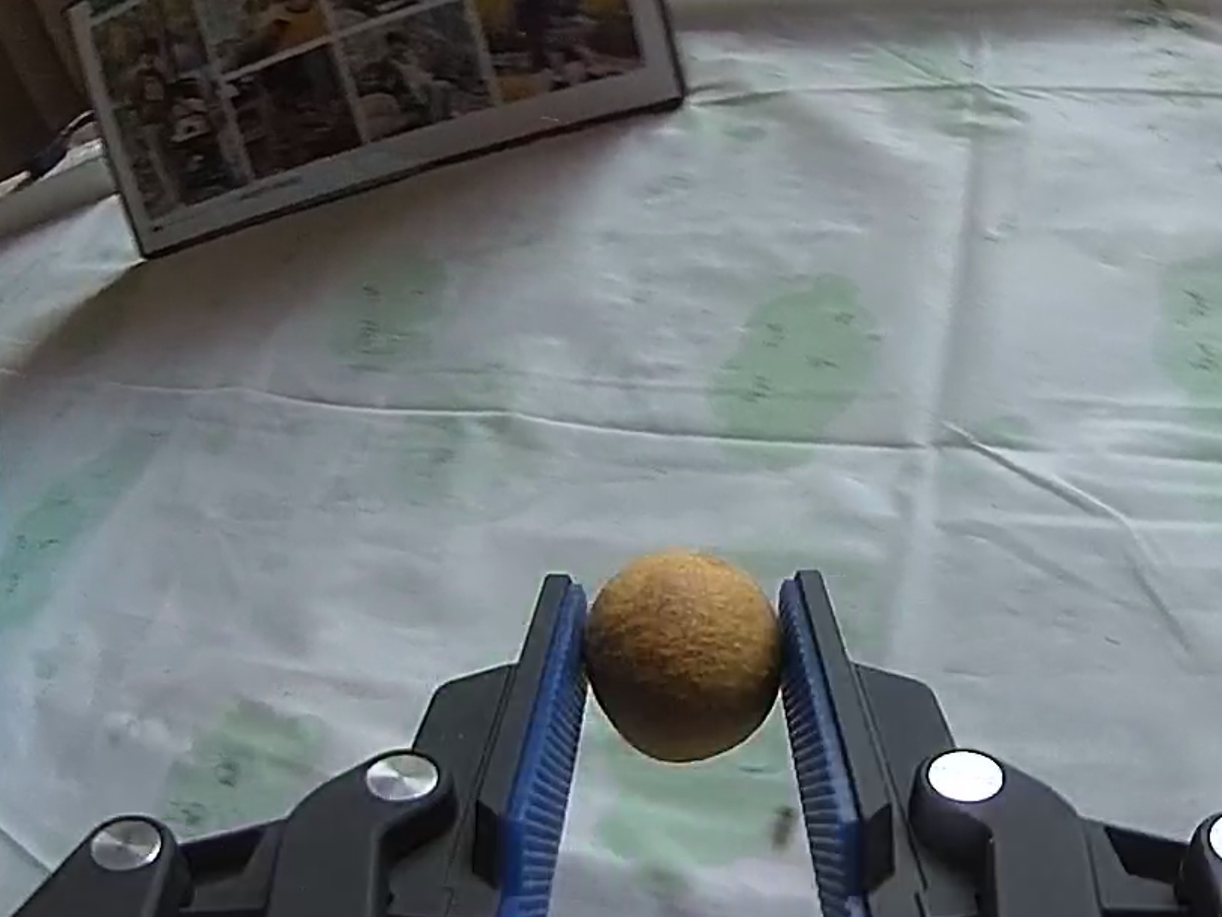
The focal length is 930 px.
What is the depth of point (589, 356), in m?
0.28
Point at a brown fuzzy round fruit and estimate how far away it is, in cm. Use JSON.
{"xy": [677, 646], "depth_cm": 10.8}
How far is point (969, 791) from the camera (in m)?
0.07
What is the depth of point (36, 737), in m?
0.21
